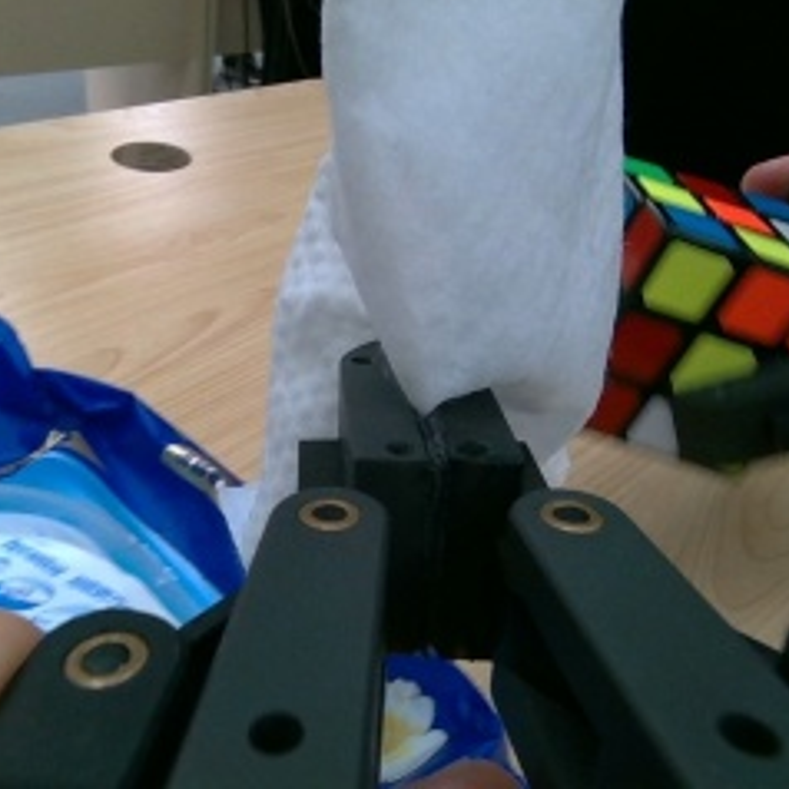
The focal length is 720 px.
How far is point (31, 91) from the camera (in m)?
1.955
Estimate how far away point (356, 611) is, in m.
0.062
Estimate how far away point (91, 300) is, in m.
0.316
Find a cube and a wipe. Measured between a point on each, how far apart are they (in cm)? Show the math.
Cube: pixel (744, 296), depth: about 17.9 cm
Wipe: pixel (455, 250), depth: about 9.5 cm
Difference across the image: about 8.7 cm
Depth difference = 17.9 - 9.5 = 8.4 cm
Total distance = sqrt(difference across the image^2 + depth difference^2) = sqrt(8.7^2 + 8.4^2) = 12.1 cm
